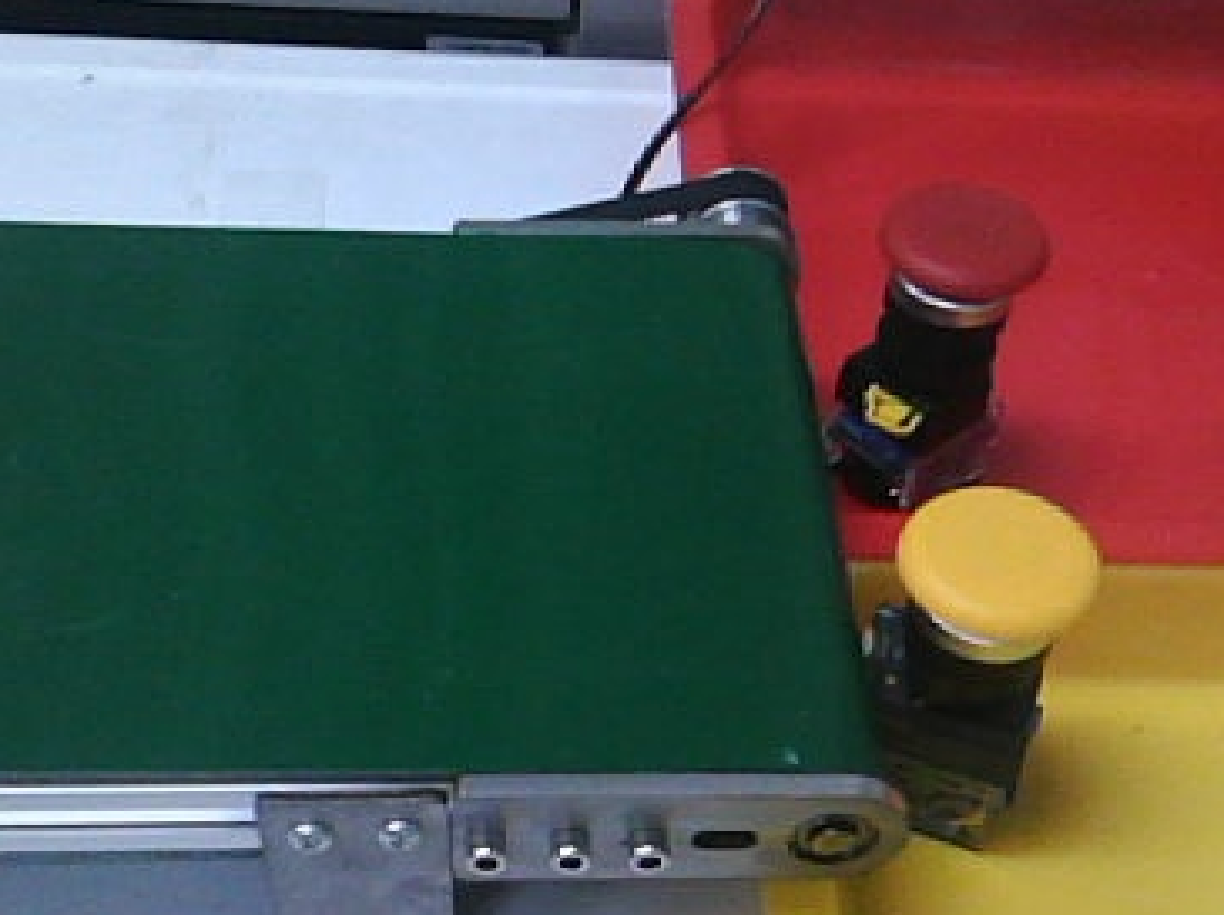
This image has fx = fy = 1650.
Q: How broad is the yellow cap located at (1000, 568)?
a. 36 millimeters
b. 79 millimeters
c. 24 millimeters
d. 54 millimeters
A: a
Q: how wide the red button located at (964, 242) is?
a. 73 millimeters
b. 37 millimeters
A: b
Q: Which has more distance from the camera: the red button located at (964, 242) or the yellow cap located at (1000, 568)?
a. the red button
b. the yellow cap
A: a
